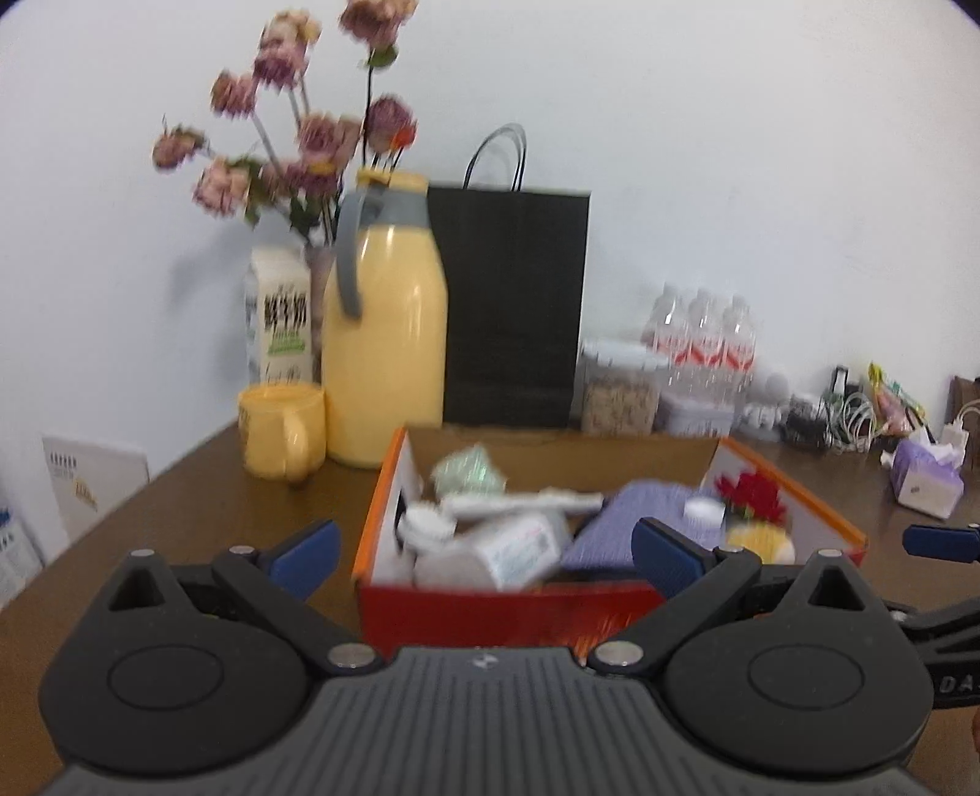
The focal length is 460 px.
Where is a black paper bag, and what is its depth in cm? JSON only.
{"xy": [515, 307], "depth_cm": 58.2}
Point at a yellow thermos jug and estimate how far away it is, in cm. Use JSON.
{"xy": [386, 343], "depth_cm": 44.8}
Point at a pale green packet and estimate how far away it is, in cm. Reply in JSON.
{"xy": [469, 472], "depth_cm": 36.4}
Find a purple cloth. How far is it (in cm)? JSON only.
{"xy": [619, 521], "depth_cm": 29.9}
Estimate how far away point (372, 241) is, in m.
0.430
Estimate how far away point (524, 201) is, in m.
0.545
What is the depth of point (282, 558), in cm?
10.2
